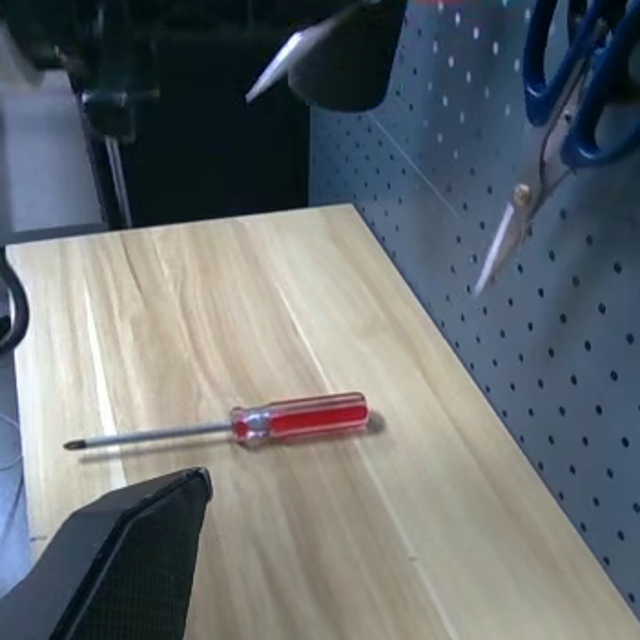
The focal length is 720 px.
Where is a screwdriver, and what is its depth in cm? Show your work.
Pixel: (341, 412)
Edge pixels: (64, 447), (366, 410)
Span in the image = sqrt((366 - 64)**2 + (447 - 410)**2) = 304 px
Physical span ~ 18.4 cm
Distance = focal length * physical span / span in the image = 720 * 18.4 / 304 = 43.6 cm
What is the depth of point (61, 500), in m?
0.407
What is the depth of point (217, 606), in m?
0.370
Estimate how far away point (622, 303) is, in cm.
33.2
